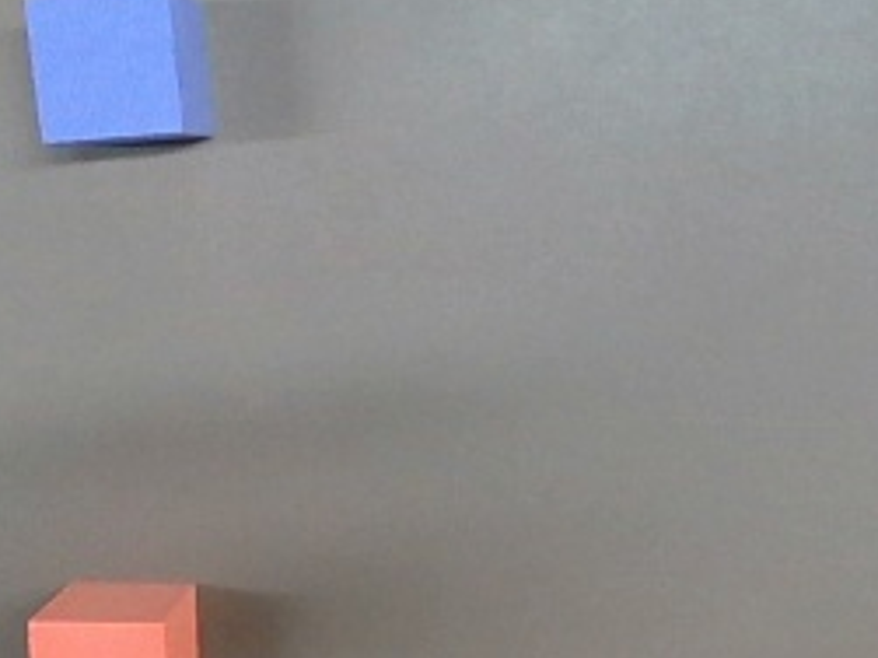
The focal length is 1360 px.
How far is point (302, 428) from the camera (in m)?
0.64
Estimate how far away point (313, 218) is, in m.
0.62
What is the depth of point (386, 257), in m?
0.62
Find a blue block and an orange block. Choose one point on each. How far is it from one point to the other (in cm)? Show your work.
Blue block: pixel (117, 54), depth ≈ 55.3 cm
Orange block: pixel (110, 645), depth ≈ 60.0 cm
Offset in the image plane ≈ 25.0 cm
Depth offset = 60.0 - 55.3 = 4.7 cm
Distance = √(offset in the image plane² + depth offset²) = √(25.0² + 4.7²) = 25.4 cm
